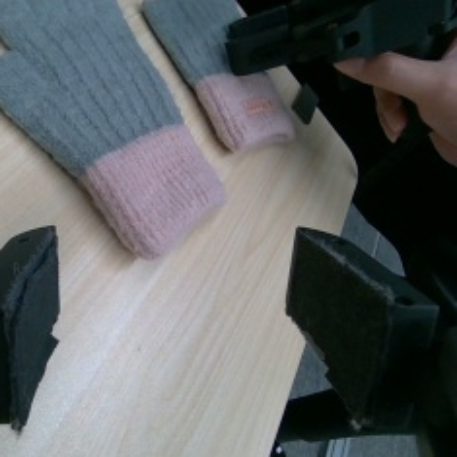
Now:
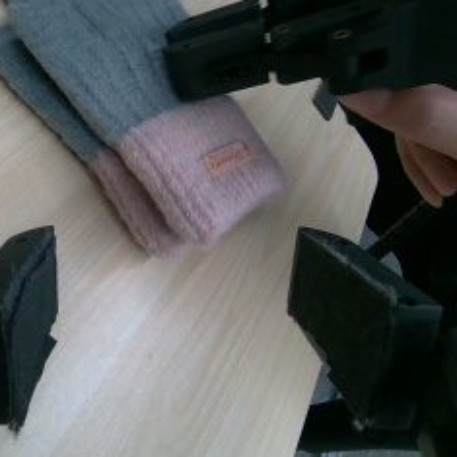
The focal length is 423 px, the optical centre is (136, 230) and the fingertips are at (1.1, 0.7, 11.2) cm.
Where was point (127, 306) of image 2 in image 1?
[117, 304]
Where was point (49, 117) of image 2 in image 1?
[41, 139]
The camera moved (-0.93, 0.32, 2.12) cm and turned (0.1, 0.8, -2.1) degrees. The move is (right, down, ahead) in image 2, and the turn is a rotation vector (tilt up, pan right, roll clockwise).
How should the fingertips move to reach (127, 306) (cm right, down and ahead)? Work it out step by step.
In image 1: (117, 304)
Lens distortion: small
Without the rotation = (117, 304) rotated by (-0.1, -0.8, 2.1) degrees = (108, 304)
Shift in x = 108 - 127 = -19 px
Pixels from centre = 108 - 136 = -28 px
Depth = (focal length * move right - pixels from centre * move ahead) / shift = (423 * (-0.93) - (-28) * 2.12) / (-19) = (-393.39 - (-59.36)) / (-19) = -334.03 / (-19) = 17.6 cm
Right of the camera = (x - centre x) * depth / focal length = (127 - 136) * 17.6 / 423 = -0.4 cm
Down from the camera = (y - centre y) * depth / focal length = (306 - 230) * 17.6 / 423 = 3.2 cm
From the fingertips = (right, down, depth) - fingertips = (-0.4, 3.2, 17.6) - (1.1, 0.7, 11.2) = (-1.5, 2.5, 6.4) cm
Is that point where the fingertips would close? no
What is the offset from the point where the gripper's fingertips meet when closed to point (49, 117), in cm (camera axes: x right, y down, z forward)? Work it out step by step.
In image 1: (41, 139)
Lens distortion: small
Without the rotation = (41, 139) rotated by (-0.1, -0.8, 2.1) degrees = (38, 136)
Shift in y = 136 - 117 = 19 px
Pixels from centre = 136 - 230 = -94 px
Depth = (focal length * move down - pixels from centre * move ahead) / shift = (423 * 0.32 - (-94) * 2.12) / 19 = (135.36 - (-199.28)) / 19 = 334.64 / 19 = 17.6 cm
Right of the camera = (x - centre x) * depth / focal length = (49 - 136) * 17.6 / 423 = -3.6 cm
Down from the camera = (y - centre y) * depth / focal length = (117 - 230) * 17.6 / 423 = -4.7 cm
From the fingertips = (right, down, depth) - fingertips = (-3.6, -4.7, 17.6) - (1.1, 0.7, 11.2) = (-4.7, -5.4, 6.4) cm
Is that point where the fingertips would close? no
